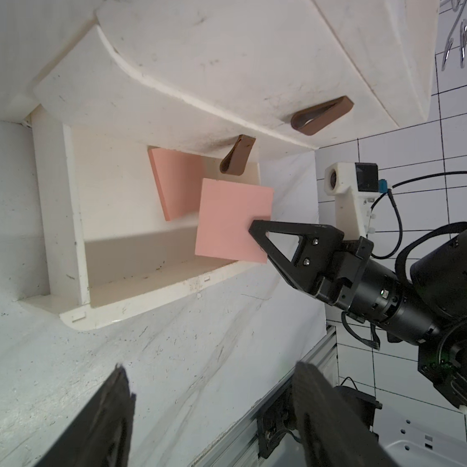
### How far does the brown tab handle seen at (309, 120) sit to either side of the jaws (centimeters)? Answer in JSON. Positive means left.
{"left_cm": -6.7}

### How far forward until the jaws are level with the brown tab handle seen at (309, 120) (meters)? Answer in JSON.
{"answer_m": 0.129}

